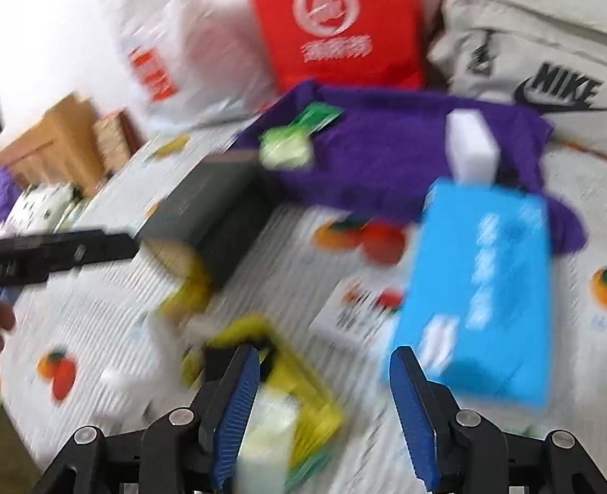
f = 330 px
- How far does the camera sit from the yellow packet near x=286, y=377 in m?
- The depth of the yellow packet near x=286, y=377 is 0.192 meters.
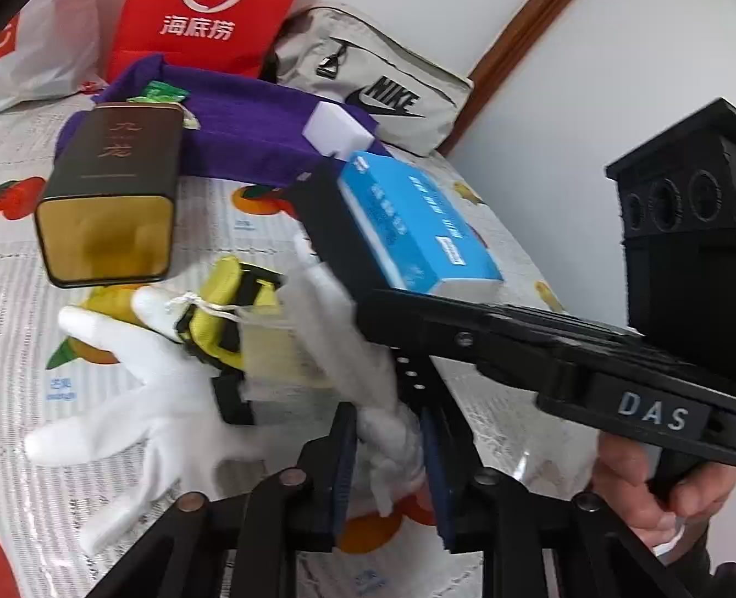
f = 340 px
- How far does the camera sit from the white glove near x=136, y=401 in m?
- The depth of the white glove near x=136, y=401 is 0.125 meters.
